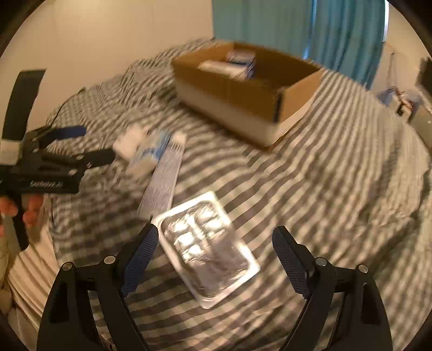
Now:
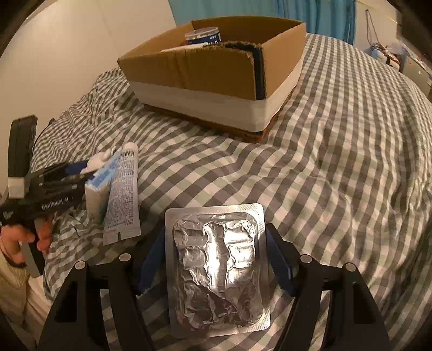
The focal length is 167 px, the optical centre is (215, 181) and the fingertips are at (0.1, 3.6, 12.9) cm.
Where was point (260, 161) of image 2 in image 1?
[264, 165]
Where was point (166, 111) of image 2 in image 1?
[201, 111]
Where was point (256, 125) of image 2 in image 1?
[267, 141]
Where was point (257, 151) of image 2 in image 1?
[264, 159]
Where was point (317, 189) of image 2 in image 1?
[300, 192]
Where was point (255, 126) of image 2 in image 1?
[266, 142]
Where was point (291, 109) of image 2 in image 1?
[295, 133]
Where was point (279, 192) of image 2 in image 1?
[273, 188]
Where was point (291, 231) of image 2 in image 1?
[277, 214]
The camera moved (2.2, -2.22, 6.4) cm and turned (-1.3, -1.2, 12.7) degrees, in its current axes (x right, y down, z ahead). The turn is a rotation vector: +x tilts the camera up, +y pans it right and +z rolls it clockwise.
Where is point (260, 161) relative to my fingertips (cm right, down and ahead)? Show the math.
Same point in image 1: (264, 165)
Lens distortion: small
Without the rotation = (264, 165) rotated by (1.3, 1.2, -12.7) degrees = (263, 150)
Parallax in y = 150 - 161 = -11 px
Pixels from centre = 150 - 181 = -31 px
Depth = (focal length * move down - pixels from centre * move ahead) / parallax = (167 * (-2.22) - (-31) * 6.4) / (-11) = (-370.74 - (-198.4)) / (-11) = -172.34 / (-11) = 15.7 cm
Right of the camera = (x - centre x) * depth / focal length = (260 - 215) * 15.7 / 167 = 4.2 cm
Down from the camera = (y - centre y) * depth / focal length = (161 - 181) * 15.7 / 167 = -1.9 cm
Offset = (right, down, depth) - fingertips = (4.2, -1.9, 15.7) - (0.1, 3.6, 12.9) = (4.1, -5.5, 2.8) cm
Is that point where the fingertips would close? no
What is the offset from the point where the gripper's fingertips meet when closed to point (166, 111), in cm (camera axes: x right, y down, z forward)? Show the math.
Same point in image 1: (201, 111)
Lens distortion: too large to triangulate
Depth by eye ~ 21.4 cm
Right of the camera ~ -6.9 cm
Down from the camera ~ -9.9 cm
Offset = (right, down, depth) - fingertips = (-6.9, -9.9, 21.4) - (0.1, 3.6, 12.9) = (-7.0, -13.5, 8.5) cm
Is that point where the fingertips would close? no
